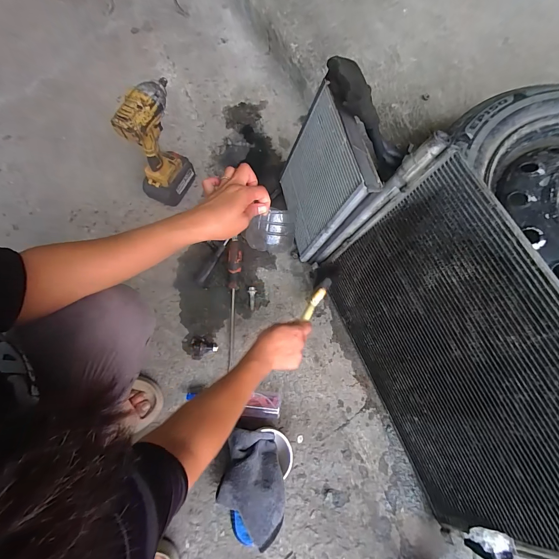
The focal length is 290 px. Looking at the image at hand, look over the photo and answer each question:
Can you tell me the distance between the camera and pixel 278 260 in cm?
72.5

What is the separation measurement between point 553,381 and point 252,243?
16.98 inches

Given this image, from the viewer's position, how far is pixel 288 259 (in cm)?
72.5

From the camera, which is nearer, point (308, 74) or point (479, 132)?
point (479, 132)

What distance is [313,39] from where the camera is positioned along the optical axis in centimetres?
86.2

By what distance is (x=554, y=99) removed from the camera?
537 mm

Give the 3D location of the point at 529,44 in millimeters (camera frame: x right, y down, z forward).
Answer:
(732, -689, 864)

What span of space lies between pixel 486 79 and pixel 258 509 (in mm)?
1147

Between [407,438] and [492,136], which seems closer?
[492,136]

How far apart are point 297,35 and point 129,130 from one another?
0.658 m

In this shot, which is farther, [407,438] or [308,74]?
[308,74]

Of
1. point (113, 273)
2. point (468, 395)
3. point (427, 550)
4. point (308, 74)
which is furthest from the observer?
point (308, 74)

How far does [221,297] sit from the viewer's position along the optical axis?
694mm

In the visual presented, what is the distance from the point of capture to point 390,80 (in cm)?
79.8

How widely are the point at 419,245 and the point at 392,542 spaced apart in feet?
1.814

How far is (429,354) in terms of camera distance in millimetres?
514

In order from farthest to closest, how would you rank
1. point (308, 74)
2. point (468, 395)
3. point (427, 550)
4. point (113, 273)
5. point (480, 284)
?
point (308, 74) → point (427, 550) → point (468, 395) → point (480, 284) → point (113, 273)

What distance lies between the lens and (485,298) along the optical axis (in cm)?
42.0

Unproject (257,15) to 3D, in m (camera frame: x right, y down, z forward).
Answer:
(-0.070, -0.828, 0.912)

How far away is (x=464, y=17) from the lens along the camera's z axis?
0.864m

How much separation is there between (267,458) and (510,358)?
42.6 centimetres

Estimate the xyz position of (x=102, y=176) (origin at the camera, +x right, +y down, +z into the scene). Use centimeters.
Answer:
(-46.7, -27.2, 77.0)

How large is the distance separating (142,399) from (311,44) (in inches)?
40.88
